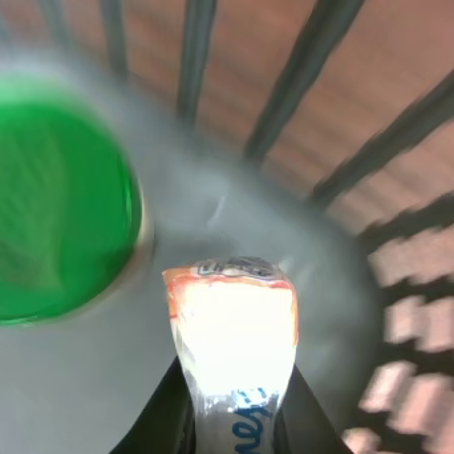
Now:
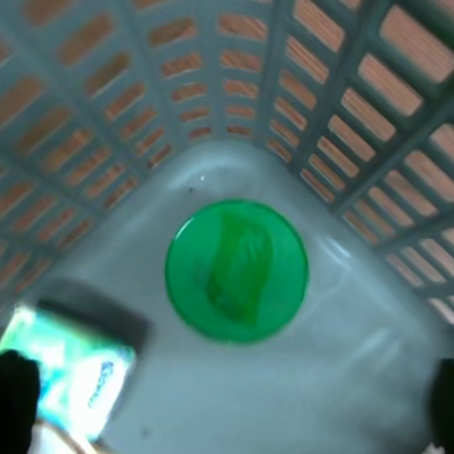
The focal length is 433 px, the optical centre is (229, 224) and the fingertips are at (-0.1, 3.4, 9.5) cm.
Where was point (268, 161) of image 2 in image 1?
[82, 63]
